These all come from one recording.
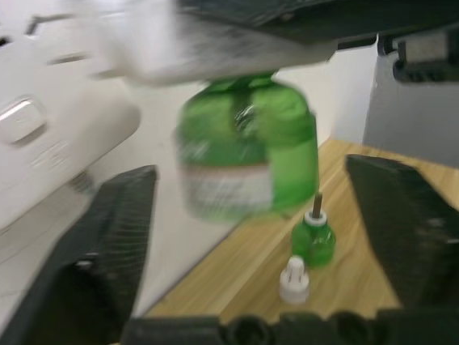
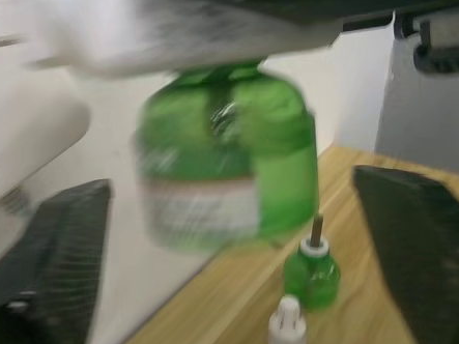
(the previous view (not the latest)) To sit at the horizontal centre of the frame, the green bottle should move left.
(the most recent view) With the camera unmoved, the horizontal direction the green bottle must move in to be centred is left.
